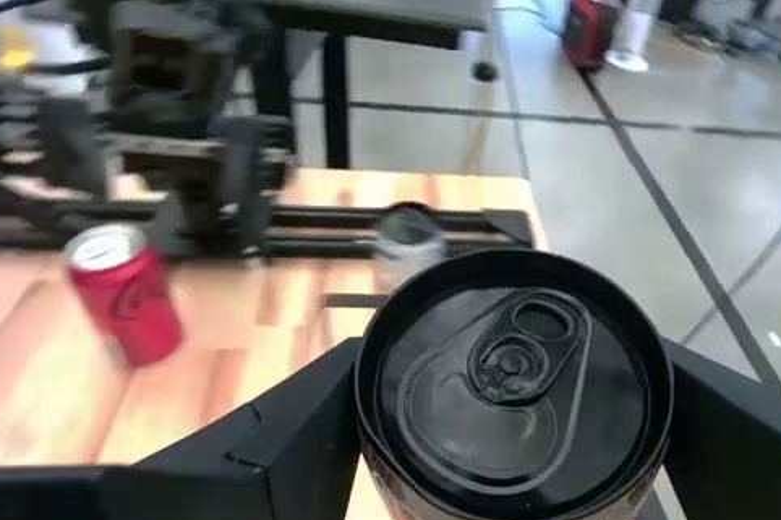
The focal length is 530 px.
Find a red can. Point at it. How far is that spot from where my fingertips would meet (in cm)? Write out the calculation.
Where the fingertips would meet: pixel (512, 355), depth ≈ 10.9 cm
Red can: pixel (115, 266), depth ≈ 40.7 cm
Forward = object depth − fingertip depth = 40.7 − 10.9 = 29.8 cm
Right of the fingertips ≈ -28.1 cm
Down from the fingertips ≈ -1.8 cm
Distance = √(forward² + right² + down²) = √(29.8² + (-28.1)² + (-1.8)²) = 41.0 cm
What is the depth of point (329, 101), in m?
1.299
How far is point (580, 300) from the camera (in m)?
0.106
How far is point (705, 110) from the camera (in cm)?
317.5
